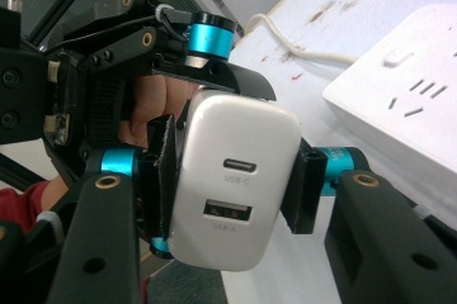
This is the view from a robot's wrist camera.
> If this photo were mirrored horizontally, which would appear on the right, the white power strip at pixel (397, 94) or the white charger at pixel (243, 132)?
The white charger.
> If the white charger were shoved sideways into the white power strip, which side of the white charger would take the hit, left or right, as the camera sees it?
Right.
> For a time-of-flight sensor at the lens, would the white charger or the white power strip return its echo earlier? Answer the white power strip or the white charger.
The white charger.
